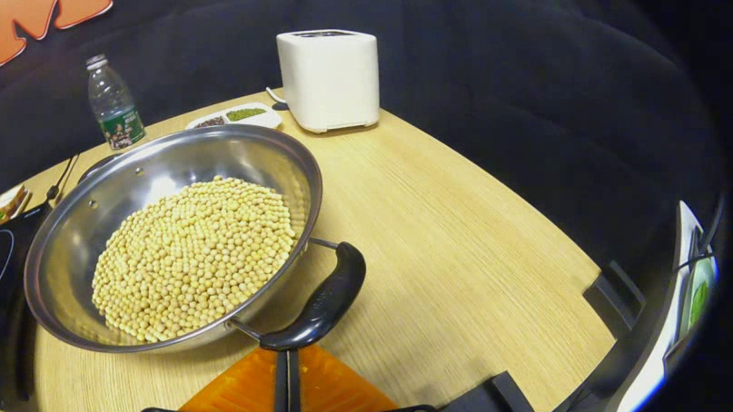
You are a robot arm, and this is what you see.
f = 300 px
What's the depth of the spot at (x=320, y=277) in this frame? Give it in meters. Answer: 0.219 m
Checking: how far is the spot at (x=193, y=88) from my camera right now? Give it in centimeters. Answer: 59.4 cm
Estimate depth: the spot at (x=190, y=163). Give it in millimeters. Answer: 275 mm
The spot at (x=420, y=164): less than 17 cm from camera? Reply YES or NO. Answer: NO
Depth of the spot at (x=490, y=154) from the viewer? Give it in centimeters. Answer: 75.3 cm
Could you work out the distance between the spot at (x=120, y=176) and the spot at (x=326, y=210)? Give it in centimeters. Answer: 23.3 cm
